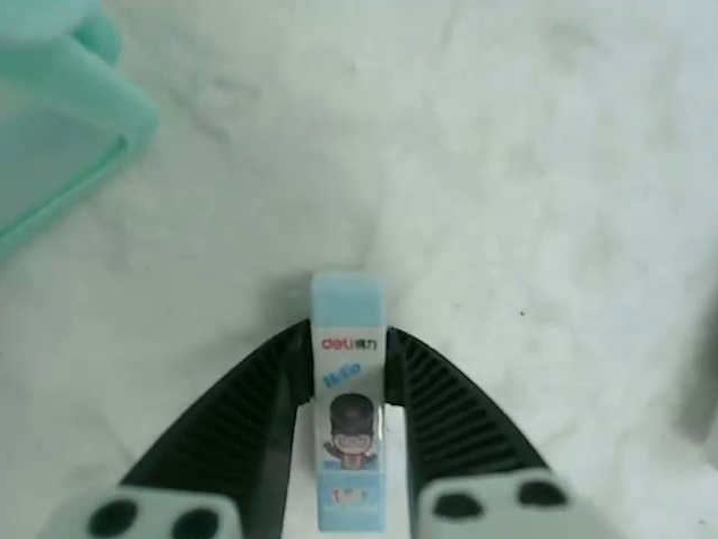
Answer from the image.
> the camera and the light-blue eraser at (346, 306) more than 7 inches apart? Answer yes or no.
no
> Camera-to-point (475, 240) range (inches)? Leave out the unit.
5
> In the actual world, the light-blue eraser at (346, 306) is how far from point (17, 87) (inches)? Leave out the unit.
3
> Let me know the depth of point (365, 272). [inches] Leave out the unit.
5
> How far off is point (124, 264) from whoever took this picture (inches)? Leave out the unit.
5
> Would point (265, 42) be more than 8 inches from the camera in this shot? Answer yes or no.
no
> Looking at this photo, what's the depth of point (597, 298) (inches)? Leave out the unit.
5
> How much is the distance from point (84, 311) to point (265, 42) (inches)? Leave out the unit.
3
